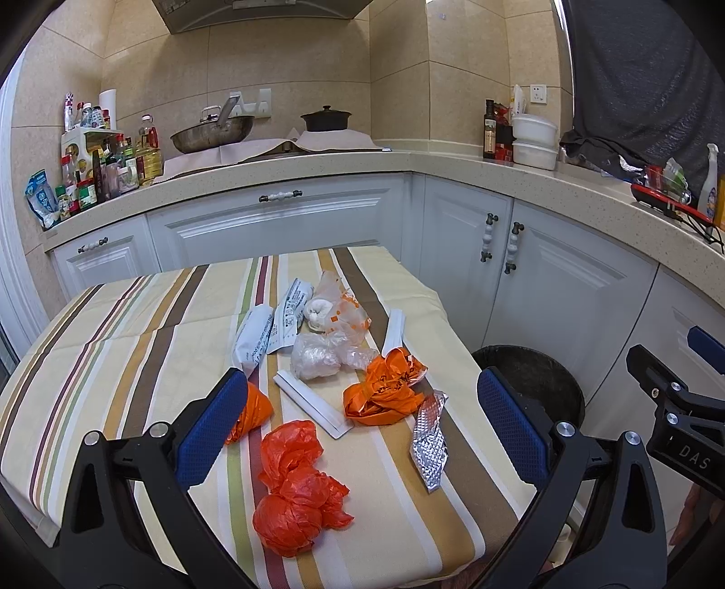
1. Which is nearest the camera out of the spot at pixel [163, 290] and the spot at pixel [134, 263]?
spot at pixel [163, 290]
2. Tell me the distance between the camera and the spot at pixel [422, 495]. Measure in inches.
6.1
3. Along the viewing direction, how far away is the spot at pixel [355, 104]? Measure in inches.
44.7
